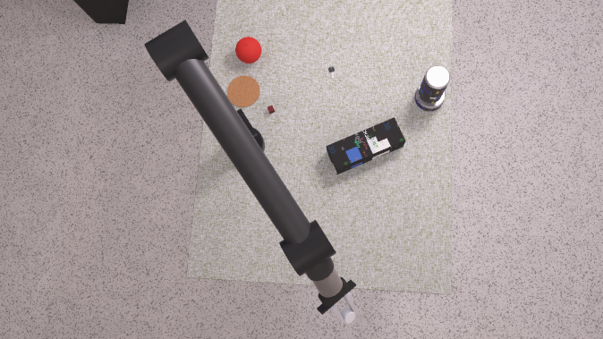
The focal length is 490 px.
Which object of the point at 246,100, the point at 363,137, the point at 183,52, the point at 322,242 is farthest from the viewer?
the point at 246,100

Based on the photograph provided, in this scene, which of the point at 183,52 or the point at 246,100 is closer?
the point at 183,52

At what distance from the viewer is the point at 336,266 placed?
1.348 m

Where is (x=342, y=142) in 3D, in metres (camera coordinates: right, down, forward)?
(0.113, -0.074, 1.350)

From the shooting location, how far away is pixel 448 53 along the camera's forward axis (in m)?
1.449

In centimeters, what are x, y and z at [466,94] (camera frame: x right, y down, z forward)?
(75.8, -34.4, 223.3)

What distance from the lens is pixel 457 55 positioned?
2.275 meters

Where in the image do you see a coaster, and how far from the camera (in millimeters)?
(243, 91), 1475 millimeters

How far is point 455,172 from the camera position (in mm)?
2163

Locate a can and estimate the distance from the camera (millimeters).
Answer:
[434,84], 1269 millimeters

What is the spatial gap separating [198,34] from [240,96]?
1088 millimetres

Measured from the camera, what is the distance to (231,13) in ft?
5.045

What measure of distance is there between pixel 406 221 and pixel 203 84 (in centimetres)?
71.7

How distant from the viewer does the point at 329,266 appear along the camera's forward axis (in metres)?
1.015

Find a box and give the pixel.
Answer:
[365,146]

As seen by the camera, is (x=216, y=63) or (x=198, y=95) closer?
(x=198, y=95)

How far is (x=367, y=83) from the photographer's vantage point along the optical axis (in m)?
1.451

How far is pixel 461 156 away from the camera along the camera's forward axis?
217.5 centimetres

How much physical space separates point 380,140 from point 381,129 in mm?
33

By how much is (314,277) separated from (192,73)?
0.474 metres
